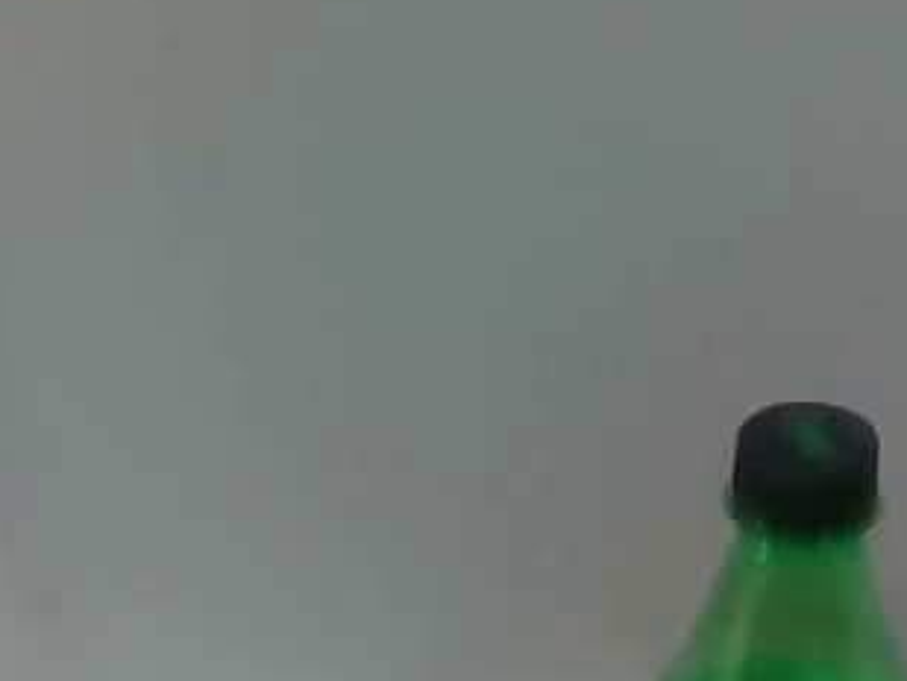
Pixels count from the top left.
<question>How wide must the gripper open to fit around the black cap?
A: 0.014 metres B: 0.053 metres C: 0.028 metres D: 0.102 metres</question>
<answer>C</answer>
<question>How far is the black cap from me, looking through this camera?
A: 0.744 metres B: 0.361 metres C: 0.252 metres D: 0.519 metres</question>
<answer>B</answer>
